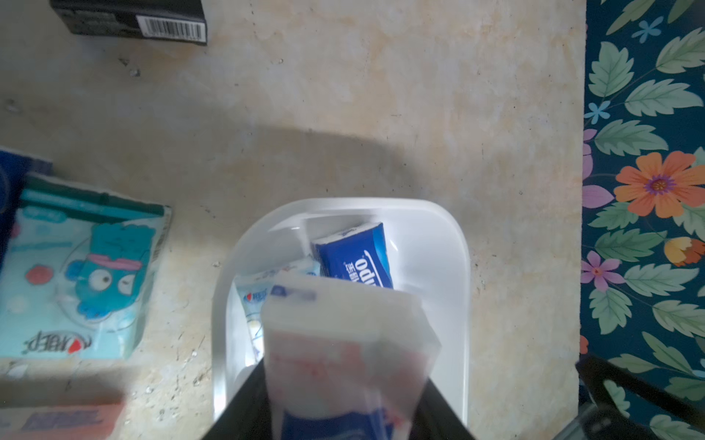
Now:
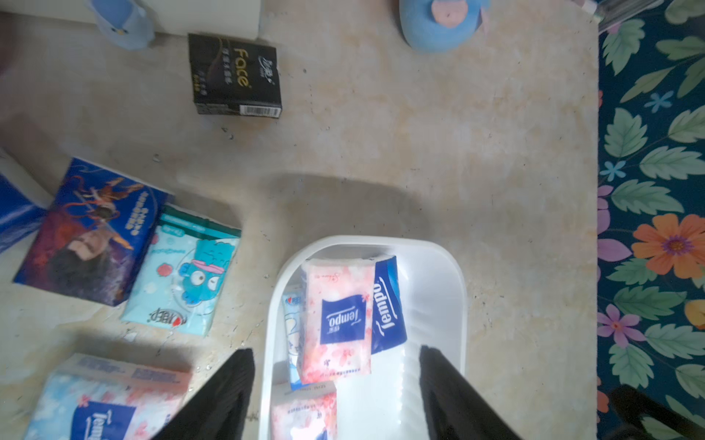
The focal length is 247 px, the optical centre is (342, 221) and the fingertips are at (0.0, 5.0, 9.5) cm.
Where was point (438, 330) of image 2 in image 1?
[437, 304]
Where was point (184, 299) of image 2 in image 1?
[81, 313]
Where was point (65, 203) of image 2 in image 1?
out of view
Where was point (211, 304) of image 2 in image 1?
[129, 313]
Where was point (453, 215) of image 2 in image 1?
[441, 169]
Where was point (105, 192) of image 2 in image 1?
out of view
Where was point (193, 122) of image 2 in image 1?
[68, 49]
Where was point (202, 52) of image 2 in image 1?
out of view
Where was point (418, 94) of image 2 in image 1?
[394, 17]
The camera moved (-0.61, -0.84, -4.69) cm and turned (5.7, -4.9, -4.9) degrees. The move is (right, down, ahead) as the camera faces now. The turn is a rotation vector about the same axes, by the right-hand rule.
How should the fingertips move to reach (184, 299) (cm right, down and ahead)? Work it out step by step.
Match in image 1: (81, 313)
Lens distortion: small
With the camera's turn undone = (81, 313) rotated by (-5.7, 4.9, 4.9) degrees = (107, 312)
Shift in x = 107 - 184 = -77 px
Pixels from centre = 107 - 342 = -235 px
Depth = (focal length * move right - pixels from centre * move ahead) / shift = (247 * (-0.61) - (-235) * (-4.69)) / (-77) = (-150.67 - 1102.15) / (-77) = -1252.82 / (-77) = 16.3 cm
Right of the camera ≈ -10.5 cm
Down from the camera ≈ 4.8 cm
From the fingertips = (right, down, depth) - fingertips = (-10.5, 4.8, 16.3) - (0.0, 5.0, 9.5) = (-10.5, -0.2, 6.8) cm
Is that point where the fingertips would close? no
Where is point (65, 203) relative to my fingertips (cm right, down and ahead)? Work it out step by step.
Match in image 1: out of view, so can't triangulate
Depth by eye ≈ 14.1 cm
Right of the camera = (x - centre x) * depth / focal length = (65 - 342) * 14.1 / 247 = -15.8 cm
Down from the camera = (y - centre y) * depth / focal length = (203 - 221) * 14.1 / 247 = -1.0 cm
From the fingertips = (right, down, depth) - fingertips = (-15.8, -1.0, 14.1) - (0.0, 5.0, 9.5) = (-15.8, -6.0, 4.6) cm
Is that point where the fingertips would close? no
